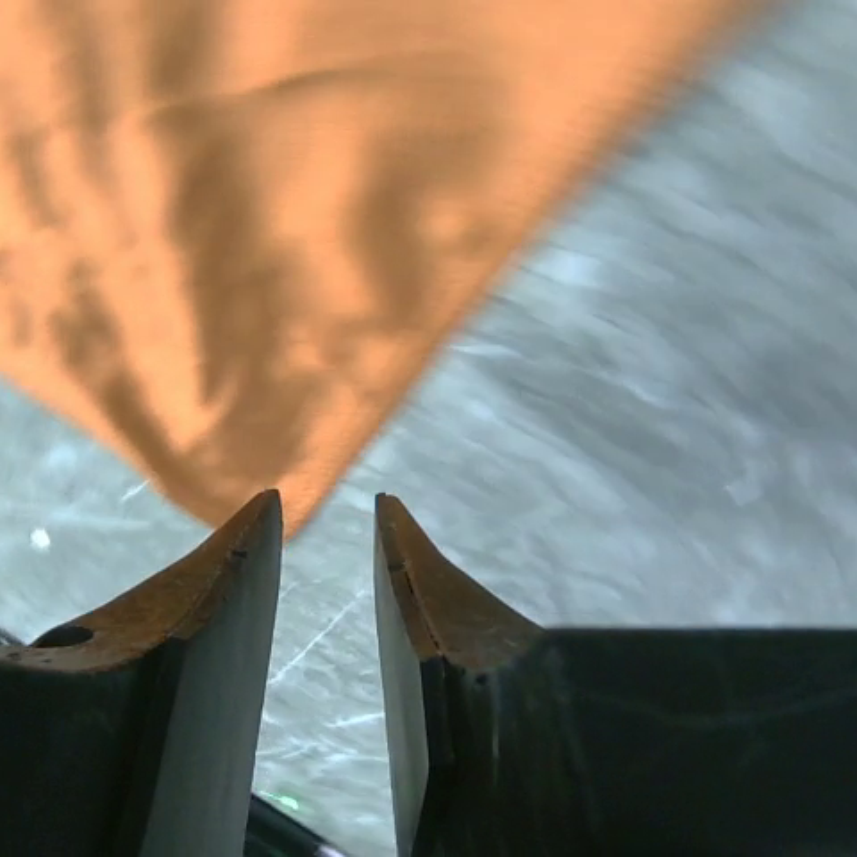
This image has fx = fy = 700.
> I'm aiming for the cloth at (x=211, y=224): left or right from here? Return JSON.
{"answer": "left"}
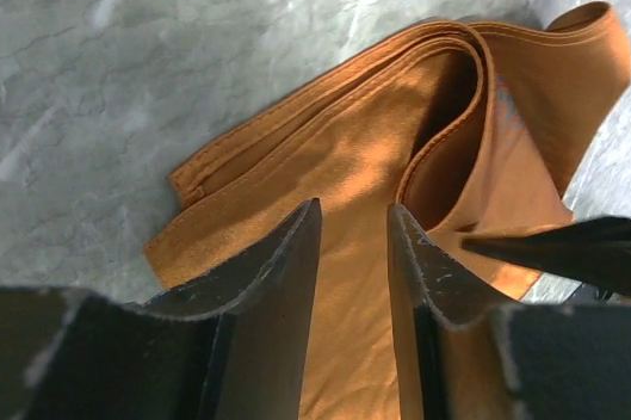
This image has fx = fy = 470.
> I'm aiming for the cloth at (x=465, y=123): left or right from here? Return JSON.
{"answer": "right"}
